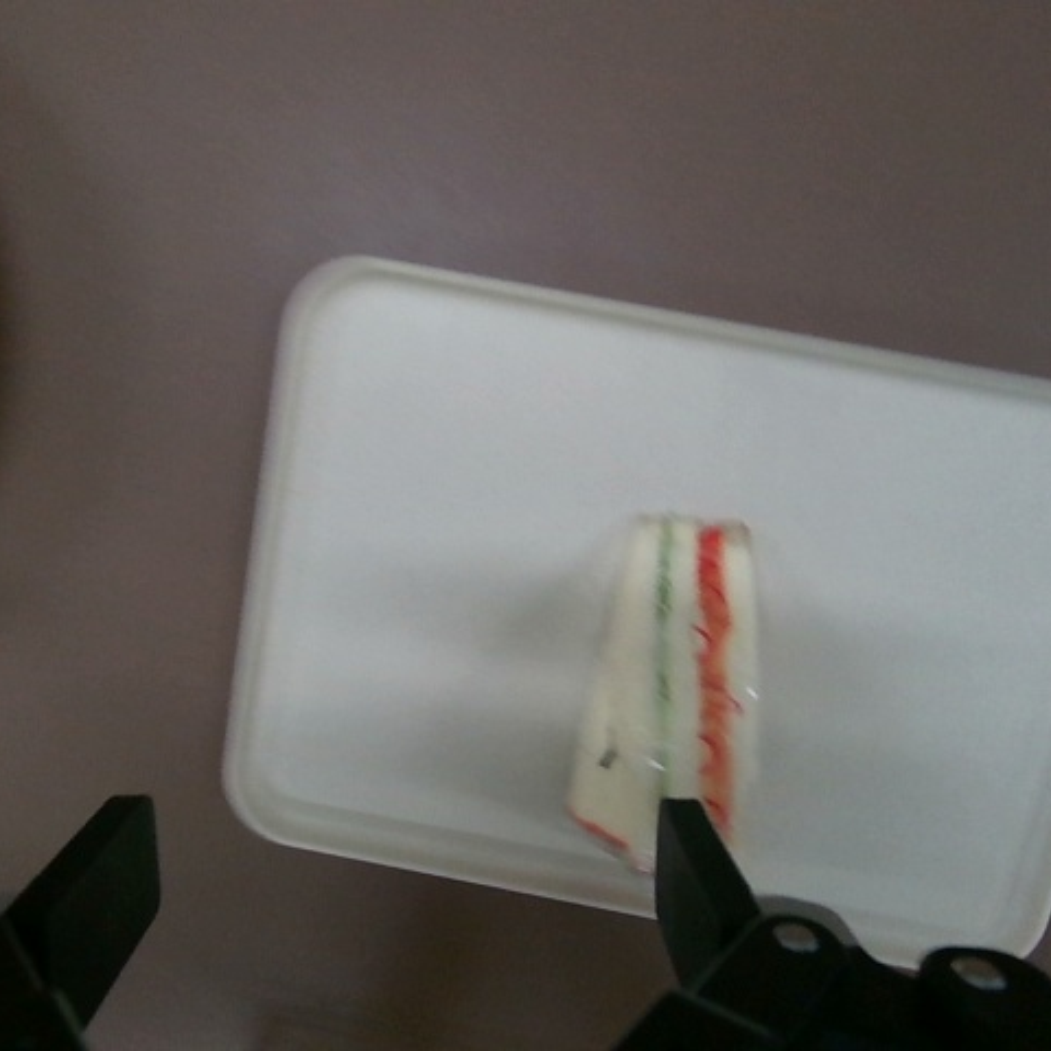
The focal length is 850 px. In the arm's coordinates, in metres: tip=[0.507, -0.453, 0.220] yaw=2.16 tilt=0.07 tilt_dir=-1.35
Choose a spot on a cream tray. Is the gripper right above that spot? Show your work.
Cream tray: at (428, 548)
Where the gripper would land: (478, 587)
Error right in the picture ≈ -0.022 m
Error up in the picture ≈ 0.017 m
Picture right, in the arm's axes = (cos(yaw), sin(yaw)) = (cos(2.16), sin(2.16)) = (-0.556, 0.831)
Picture up, in the arm's axes = (-sin(yaw), cos(yaw)) = (-0.831, -0.556)
Move = error right × picture right + error up × picture up = -0.022 × (-0.556, 0.831) + 0.017 × (-0.831, -0.556) = (-0.002, -0.028) m
Target = tip + move = (0.507, -0.453) + (-0.002, -0.028) = (0.505, -0.481) m
Distance to move = √((-0.002)² + (-0.028)²) = 0.028 m
Lined up (within 0.02 m)? 0.028 ≥ 0.02, so no
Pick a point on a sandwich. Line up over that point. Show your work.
Sandwich: at (673, 701)
Where the gripper would land: (478, 587)
Error right in the picture ≈ 0.086 m
Error up in the picture ≈ -0.051 m
Picture right, in the arm's axes = (cos(yaw), sin(yaw)) = (cos(2.16), sin(2.16)) = (-0.556, 0.831)
Picture up, in the arm's axes = (-sin(yaw), cos(yaw)) = (-0.831, -0.556)
Move = error right × picture right + error up × picture up = 0.086 × (-0.556, 0.831) + (-0.051) × (-0.831, -0.556) = (-0.005, 0.100) m
Target = tip + move = (0.507, -0.453) + (-0.005, 0.100) = (0.502, -0.353) m
Distance to move = √((-0.005)² + 0.100²) = 0.100 m
Lined up already (within 0.02 m)? 0.100 ≥ 0.02, so no
